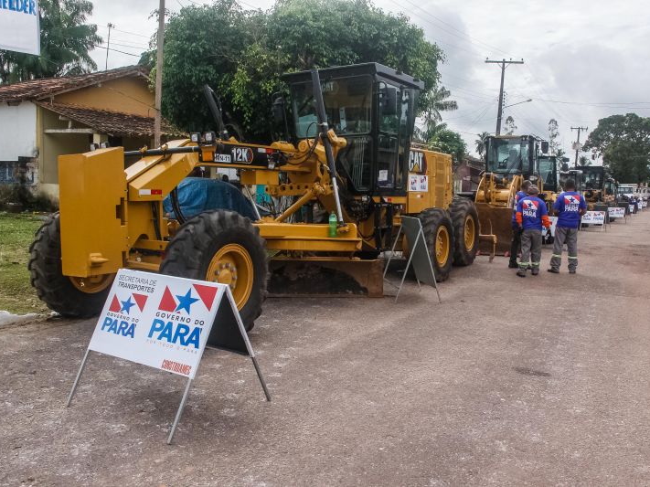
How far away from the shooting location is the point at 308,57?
48.0 ft

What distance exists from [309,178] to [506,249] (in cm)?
714

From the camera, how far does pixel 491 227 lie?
47.4ft

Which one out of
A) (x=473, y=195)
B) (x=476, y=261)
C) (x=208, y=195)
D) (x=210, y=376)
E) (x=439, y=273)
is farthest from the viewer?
(x=473, y=195)

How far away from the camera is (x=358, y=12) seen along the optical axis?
14759 millimetres

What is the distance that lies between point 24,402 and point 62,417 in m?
0.47

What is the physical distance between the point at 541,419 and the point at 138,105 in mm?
22905

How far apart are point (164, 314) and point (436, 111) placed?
43.9m

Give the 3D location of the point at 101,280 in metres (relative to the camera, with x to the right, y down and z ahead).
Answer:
(-2.47, 0.41, 7.17)

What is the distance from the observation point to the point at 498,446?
14.0 ft

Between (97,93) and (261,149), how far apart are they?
17.5 metres

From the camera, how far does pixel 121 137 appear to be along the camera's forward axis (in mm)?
21477

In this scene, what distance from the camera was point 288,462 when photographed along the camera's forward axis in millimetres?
3946

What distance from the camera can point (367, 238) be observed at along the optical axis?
32.4ft

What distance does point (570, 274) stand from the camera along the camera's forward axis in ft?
39.9

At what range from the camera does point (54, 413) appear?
4.62 metres

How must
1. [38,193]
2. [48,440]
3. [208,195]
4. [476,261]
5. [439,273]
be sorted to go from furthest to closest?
[38,193] → [476,261] → [439,273] → [208,195] → [48,440]

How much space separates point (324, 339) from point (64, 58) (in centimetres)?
3424

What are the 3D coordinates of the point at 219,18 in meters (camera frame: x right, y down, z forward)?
(-2.49, -5.32, 15.29)

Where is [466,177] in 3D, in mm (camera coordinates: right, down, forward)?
(10064, -4673, 45463)

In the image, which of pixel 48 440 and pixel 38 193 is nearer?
pixel 48 440

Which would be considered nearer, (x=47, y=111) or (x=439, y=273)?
(x=439, y=273)

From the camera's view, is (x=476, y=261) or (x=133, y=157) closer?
(x=133, y=157)
